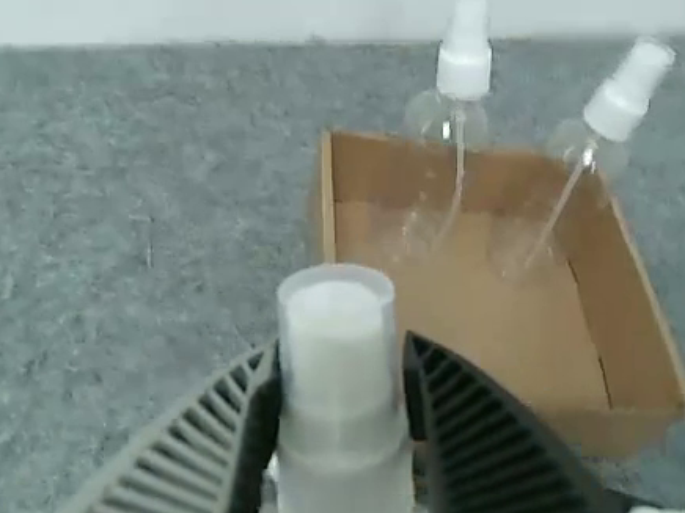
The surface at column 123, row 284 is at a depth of 345 mm.
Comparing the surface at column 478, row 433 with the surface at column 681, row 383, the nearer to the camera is the surface at column 478, row 433.
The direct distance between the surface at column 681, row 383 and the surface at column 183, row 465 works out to 260 mm.
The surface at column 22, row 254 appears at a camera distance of 345 mm.
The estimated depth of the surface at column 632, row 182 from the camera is 463 mm.
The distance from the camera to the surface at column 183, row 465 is 94 mm.
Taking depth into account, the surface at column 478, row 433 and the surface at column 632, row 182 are 411 mm apart.
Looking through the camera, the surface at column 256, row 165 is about 414 mm away.
